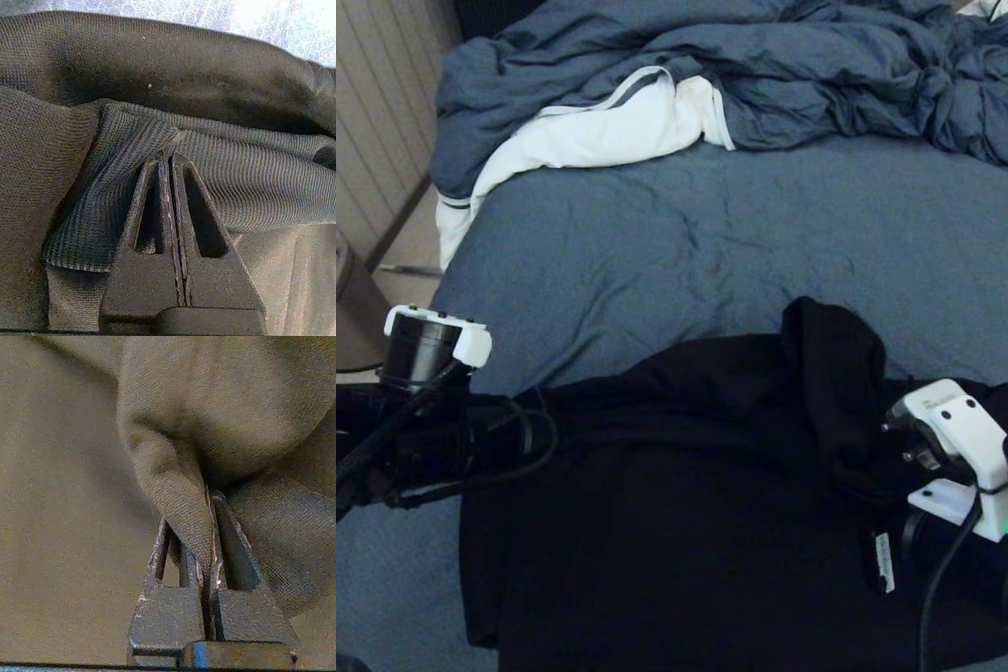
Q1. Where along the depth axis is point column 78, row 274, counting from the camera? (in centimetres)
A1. 10.2 cm

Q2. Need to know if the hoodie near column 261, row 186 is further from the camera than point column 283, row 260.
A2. nope

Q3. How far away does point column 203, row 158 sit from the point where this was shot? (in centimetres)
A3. 13.1 cm

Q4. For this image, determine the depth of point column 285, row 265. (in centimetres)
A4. 20.2 cm

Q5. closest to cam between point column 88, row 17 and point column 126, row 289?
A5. point column 126, row 289

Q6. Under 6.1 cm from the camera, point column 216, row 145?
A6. nope

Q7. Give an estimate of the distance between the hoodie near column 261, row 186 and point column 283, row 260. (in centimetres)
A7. 8.0 cm

